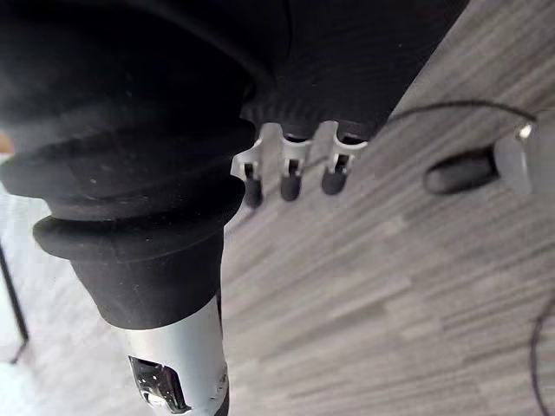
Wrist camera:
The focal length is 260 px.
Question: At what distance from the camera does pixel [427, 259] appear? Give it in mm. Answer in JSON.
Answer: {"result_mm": 523}

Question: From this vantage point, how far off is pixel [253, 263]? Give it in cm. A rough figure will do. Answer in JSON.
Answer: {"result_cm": 77}

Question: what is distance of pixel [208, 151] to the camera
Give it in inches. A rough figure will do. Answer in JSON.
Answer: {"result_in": 2}

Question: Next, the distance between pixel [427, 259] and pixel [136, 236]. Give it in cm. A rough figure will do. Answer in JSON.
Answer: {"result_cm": 58}

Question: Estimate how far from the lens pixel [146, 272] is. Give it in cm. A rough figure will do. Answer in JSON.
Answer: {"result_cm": 8}

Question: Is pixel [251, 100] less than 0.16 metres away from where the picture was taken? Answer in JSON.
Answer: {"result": true}

